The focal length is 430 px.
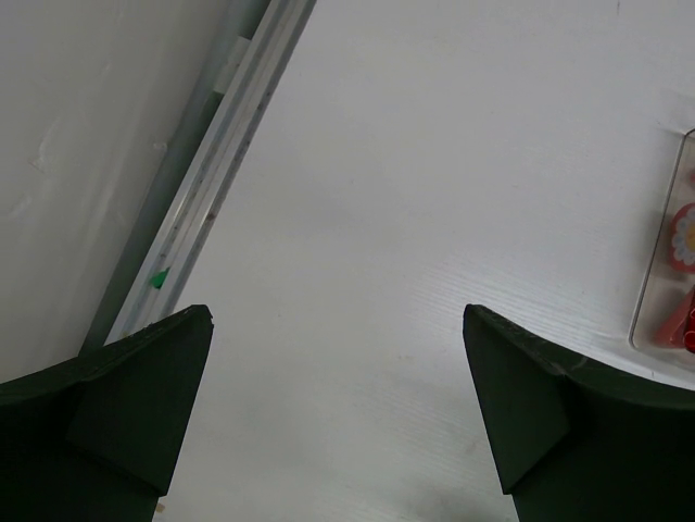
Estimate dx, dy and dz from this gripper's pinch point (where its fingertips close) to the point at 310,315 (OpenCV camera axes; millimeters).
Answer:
(-30, 27, 224)

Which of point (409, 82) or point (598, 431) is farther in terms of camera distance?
point (409, 82)

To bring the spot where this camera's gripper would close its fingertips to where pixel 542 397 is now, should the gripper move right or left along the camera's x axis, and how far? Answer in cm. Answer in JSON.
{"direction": "right", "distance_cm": 4.6}

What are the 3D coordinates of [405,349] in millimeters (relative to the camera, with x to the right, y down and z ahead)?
(48, 72, 372)

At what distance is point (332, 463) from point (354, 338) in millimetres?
105

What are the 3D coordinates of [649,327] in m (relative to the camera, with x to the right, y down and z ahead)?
(0.273, 0.055, 0.384)

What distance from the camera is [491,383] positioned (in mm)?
122

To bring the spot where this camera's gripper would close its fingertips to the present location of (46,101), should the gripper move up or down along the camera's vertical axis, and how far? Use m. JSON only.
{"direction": "up", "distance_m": 0.123}

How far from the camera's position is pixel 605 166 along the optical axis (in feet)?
1.348

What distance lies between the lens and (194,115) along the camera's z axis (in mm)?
466

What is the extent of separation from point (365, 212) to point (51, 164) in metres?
0.245

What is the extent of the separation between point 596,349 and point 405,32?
1.172ft

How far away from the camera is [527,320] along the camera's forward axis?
0.381 metres

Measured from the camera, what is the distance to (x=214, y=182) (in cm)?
41.0

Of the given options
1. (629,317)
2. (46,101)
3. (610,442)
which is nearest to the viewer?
(610,442)

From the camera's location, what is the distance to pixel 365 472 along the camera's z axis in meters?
0.353

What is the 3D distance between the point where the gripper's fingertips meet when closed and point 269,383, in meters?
0.237

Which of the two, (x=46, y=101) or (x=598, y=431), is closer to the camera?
(x=598, y=431)

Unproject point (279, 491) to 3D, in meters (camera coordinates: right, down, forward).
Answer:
(-0.058, 0.184, 0.347)

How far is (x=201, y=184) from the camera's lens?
420 millimetres

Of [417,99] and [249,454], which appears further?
[417,99]

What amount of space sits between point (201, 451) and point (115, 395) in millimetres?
296

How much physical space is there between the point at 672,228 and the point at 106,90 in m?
0.505

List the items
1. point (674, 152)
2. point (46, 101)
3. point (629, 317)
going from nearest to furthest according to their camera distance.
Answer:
point (46, 101) → point (629, 317) → point (674, 152)

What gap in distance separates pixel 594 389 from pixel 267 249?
1.090ft

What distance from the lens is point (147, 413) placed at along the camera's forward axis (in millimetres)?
105

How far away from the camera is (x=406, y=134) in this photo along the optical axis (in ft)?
1.339
